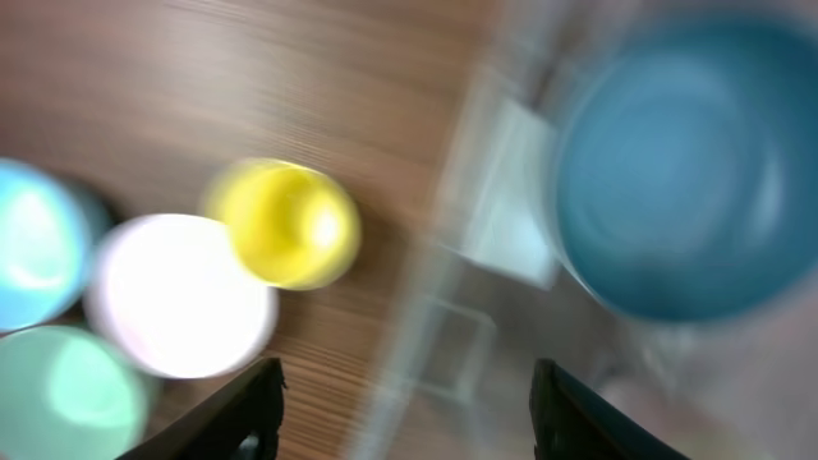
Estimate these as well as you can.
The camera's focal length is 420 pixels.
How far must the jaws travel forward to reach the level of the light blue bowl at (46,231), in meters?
The light blue bowl at (46,231): 0.22 meters.

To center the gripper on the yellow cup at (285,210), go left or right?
Left!

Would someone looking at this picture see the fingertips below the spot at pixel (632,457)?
No.

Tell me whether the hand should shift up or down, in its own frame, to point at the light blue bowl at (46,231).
In gripper coordinates, pointing straight at the light blue bowl at (46,231) requires the gripper to move down.

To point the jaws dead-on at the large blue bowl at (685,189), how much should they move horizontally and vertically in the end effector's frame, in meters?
Move the gripper 0.20 meters right and 0.04 meters down.

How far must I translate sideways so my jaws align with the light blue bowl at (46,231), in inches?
About 11 inches left.

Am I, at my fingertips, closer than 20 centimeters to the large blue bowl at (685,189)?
No.

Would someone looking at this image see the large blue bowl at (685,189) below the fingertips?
No.

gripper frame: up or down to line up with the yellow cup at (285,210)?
In the gripper frame, the vertical direction toward the yellow cup at (285,210) is down.

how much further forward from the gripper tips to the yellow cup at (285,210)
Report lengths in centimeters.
Approx. 21 centimeters.

